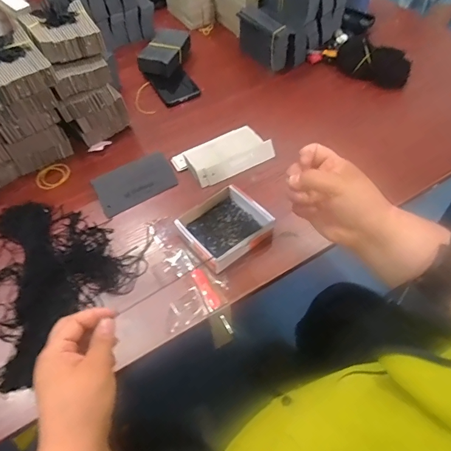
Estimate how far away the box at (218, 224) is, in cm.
58.7
